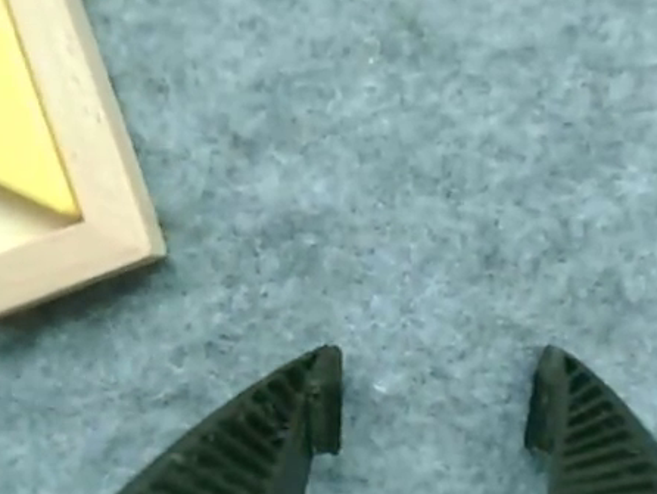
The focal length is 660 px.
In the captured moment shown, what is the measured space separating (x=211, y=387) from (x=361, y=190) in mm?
46

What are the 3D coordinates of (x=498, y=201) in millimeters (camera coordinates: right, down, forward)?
(31, -8, 120)

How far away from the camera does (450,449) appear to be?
0.12 meters

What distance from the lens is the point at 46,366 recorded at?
129mm

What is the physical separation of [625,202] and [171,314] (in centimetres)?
8.6

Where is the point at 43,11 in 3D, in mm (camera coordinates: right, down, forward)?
(-49, -41, 120)

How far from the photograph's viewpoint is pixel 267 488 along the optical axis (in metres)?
0.09

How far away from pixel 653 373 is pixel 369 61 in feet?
0.25

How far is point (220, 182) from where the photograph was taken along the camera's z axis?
0.411 feet

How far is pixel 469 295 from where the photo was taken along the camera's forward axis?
0.12 m

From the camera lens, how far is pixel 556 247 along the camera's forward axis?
0.389 feet

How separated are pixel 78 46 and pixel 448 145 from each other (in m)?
0.07

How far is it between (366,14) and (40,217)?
0.223 ft

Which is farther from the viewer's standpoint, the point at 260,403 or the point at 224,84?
the point at 224,84

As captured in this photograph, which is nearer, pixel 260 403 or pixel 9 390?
pixel 260 403

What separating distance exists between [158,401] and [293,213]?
0.141 feet

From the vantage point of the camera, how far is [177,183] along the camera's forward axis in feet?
0.41

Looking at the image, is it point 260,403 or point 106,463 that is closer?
point 260,403

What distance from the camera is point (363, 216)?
4.82 inches

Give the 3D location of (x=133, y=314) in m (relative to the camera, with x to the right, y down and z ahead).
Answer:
(-0.036, 0.013, 0.127)

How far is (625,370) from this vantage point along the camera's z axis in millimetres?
117
